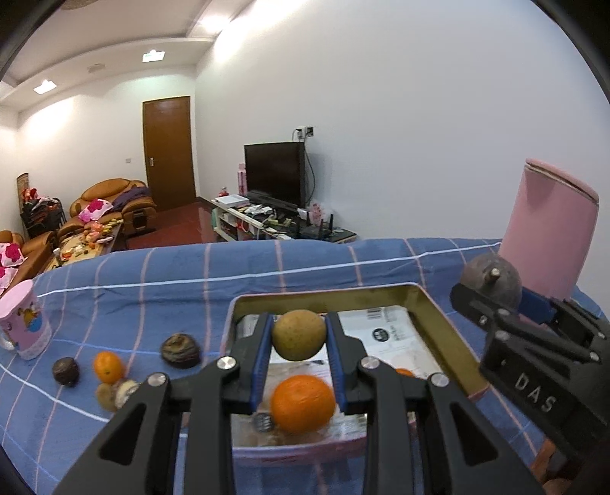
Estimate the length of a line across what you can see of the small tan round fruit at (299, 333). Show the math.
True span: about 2.5 cm
Edges: (299, 309), (299, 361)
Span in pixels = 361 - 309 = 52 px
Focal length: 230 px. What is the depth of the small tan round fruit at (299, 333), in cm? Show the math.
Distance from the camera = focal length * true span / span in pixels = 230 * 2.5 / 52 = 11.1 cm
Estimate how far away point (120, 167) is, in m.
2.87
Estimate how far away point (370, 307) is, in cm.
25.5
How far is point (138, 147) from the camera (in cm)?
296.5
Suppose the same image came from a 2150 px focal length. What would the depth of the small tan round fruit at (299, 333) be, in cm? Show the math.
Distance from the camera = focal length * true span / span in pixels = 2150 * 2.5 / 52 = 103.4 cm
